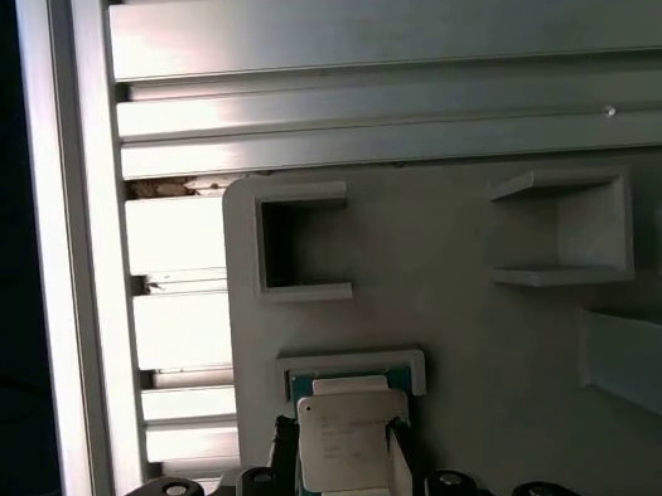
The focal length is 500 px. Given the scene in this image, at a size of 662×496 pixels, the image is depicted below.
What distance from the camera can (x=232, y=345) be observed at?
7.84 inches

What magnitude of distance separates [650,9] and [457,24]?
7.9 cm

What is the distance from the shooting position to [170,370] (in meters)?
0.208

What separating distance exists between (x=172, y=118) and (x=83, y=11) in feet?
0.184

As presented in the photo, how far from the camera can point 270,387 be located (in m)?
0.199

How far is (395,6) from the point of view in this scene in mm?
209

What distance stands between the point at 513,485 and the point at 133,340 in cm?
17.0

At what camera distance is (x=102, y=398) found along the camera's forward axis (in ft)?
0.676

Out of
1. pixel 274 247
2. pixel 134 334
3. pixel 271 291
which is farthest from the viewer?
pixel 134 334

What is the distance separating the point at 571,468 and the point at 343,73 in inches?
7.47

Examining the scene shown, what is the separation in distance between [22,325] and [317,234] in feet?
3.434

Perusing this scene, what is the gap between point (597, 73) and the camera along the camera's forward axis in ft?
0.697

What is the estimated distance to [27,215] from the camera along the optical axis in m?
1.016

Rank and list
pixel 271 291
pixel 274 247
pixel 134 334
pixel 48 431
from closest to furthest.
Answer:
pixel 271 291 < pixel 274 247 < pixel 134 334 < pixel 48 431

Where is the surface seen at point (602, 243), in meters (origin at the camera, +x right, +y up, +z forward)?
(0.094, 0.001, 0.175)

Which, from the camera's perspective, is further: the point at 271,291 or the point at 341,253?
the point at 341,253

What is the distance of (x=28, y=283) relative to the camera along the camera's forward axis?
1.014 m

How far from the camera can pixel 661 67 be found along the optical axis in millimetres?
214

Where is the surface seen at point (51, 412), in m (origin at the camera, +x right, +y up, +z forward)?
(-0.590, -0.346, 1.013)

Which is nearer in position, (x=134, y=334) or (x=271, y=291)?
(x=271, y=291)

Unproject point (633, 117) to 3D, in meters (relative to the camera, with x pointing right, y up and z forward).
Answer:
(0.125, 0.054, 0.212)

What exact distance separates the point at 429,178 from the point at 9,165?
1.085 m
